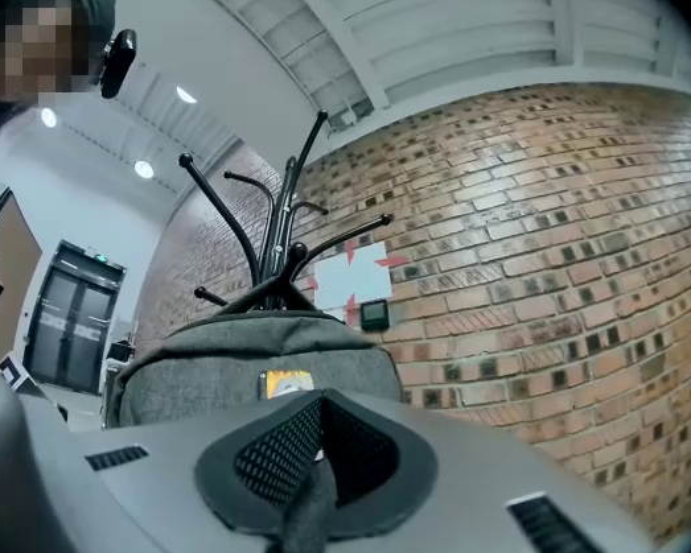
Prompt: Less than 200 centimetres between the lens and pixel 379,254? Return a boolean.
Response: true

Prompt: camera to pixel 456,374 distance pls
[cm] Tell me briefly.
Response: 44.4 centimetres or so.

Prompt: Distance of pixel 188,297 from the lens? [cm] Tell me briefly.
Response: Around 137.5 centimetres.

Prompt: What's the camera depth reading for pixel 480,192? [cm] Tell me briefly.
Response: Close to 60.2 centimetres.

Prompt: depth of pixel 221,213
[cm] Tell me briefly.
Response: It's about 26.0 centimetres away.

